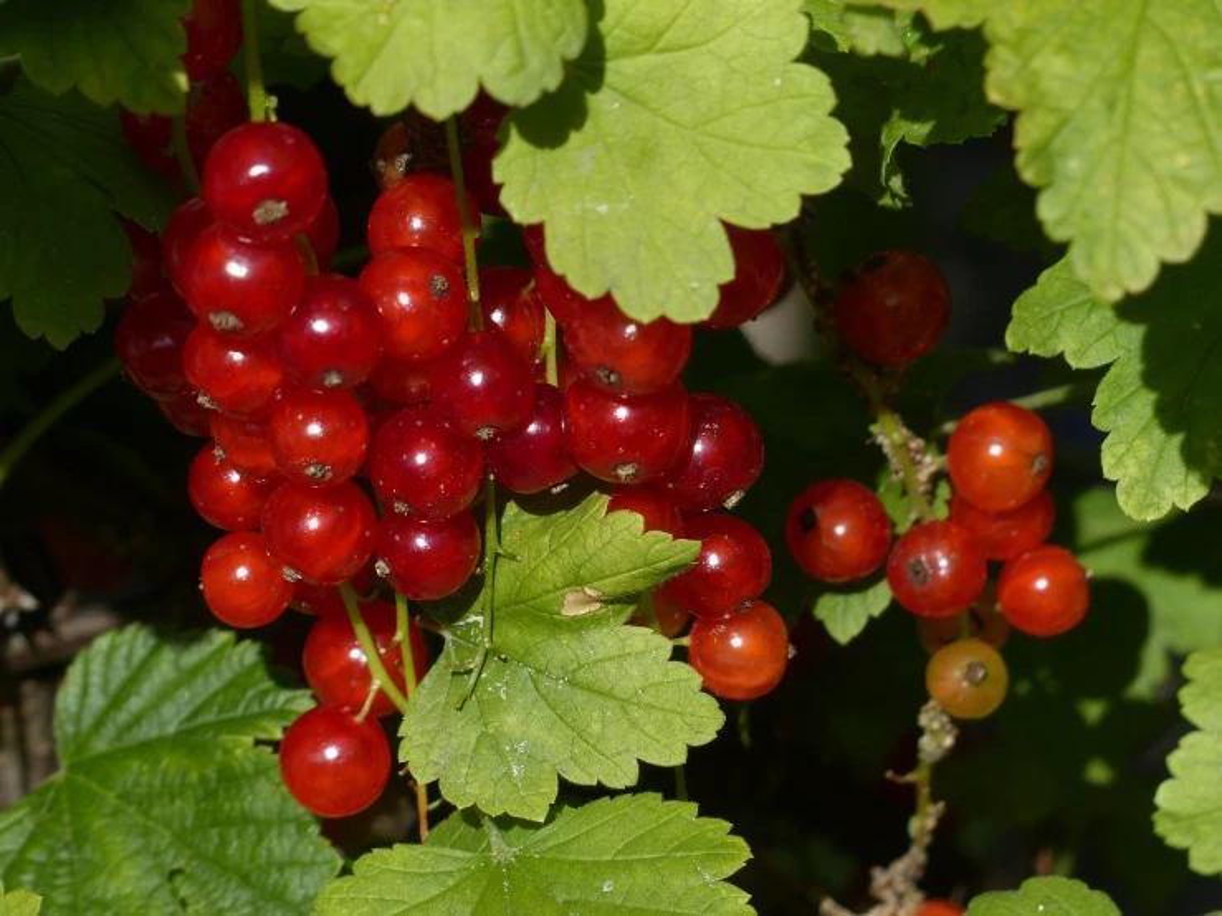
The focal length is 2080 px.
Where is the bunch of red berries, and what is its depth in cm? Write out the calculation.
Location: (978, 506)
Edges: (875, 255), (1001, 701)
Size in the image = sqrt((1001 - 875)^2 + (701 - 255)^2) = 463 px
Actual size ≈ 4.1 cm
Depth = focal length * actual size / size in the image = 2080 * 4.1 / 463 = 18.4 cm
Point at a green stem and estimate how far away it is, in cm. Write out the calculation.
Location: (371, 648)
Edges: (341, 586), (404, 713)
Size in the image = sqrt((404 - 341)^2 + (713 - 586)^2) = 142 px
Actual size ≈ 1.2 cm
Depth = focal length * actual size / size in the image = 2080 * 1.2 / 142 = 17.6 cm
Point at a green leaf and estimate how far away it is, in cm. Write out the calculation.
Location: (561, 670)
Edges: (465, 806), (653, 531)
Size in the image = sqrt((653 - 465)^2 + (806 - 531)^2) = 333 px
Actual size ≈ 2.6 cm
Depth = focal length * actual size / size in the image = 2080 * 2.6 / 333 = 16.2 cm
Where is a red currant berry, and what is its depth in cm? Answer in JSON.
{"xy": [625, 432], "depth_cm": 15.5}
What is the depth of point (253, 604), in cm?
16.7
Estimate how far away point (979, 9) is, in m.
0.15
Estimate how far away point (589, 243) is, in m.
0.15
